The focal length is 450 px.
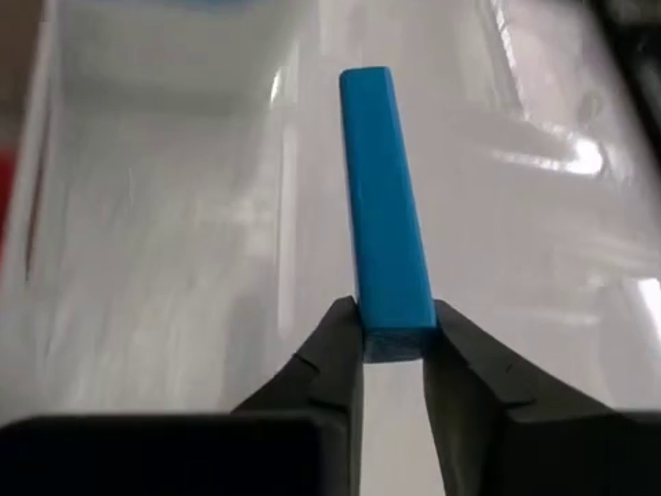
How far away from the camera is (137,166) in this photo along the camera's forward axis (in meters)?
0.190

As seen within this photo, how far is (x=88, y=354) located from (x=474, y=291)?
17.1cm

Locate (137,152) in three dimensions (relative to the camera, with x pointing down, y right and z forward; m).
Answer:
(-0.040, -0.082, 0.192)

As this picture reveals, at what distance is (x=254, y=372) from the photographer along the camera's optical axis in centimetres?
17.0

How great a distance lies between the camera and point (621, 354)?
24.5 cm

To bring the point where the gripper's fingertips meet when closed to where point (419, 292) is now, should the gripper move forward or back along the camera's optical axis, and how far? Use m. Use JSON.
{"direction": "back", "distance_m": 0.020}

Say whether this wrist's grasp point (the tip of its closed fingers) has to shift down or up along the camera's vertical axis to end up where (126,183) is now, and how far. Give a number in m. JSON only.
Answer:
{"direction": "up", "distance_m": 0.045}

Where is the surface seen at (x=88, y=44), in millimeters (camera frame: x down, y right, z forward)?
(-78, -93, 174)

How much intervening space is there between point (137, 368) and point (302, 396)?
11.4 centimetres

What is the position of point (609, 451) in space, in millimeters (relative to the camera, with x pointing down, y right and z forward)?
(17, 24, 37)

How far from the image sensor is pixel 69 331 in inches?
6.06

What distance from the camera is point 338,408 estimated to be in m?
0.062

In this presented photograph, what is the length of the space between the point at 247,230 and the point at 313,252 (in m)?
0.030

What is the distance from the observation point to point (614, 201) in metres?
0.307

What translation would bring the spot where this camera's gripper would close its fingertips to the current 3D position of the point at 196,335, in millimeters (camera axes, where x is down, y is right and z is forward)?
(13, -62, 59)

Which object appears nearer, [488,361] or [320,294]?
[488,361]

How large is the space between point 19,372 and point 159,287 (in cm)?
5.0

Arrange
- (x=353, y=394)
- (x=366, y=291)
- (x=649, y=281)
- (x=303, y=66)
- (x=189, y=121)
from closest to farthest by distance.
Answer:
(x=353, y=394), (x=366, y=291), (x=189, y=121), (x=303, y=66), (x=649, y=281)

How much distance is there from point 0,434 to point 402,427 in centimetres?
16.6

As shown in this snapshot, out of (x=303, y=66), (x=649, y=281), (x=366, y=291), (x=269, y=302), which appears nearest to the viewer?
(x=366, y=291)

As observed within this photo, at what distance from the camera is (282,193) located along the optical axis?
210 mm

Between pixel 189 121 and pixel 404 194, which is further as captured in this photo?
pixel 189 121

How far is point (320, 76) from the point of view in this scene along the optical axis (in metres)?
0.254

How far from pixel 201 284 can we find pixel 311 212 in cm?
6.2

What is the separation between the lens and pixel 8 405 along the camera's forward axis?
137 mm

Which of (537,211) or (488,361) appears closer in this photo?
(488,361)

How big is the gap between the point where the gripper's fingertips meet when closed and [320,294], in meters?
0.087
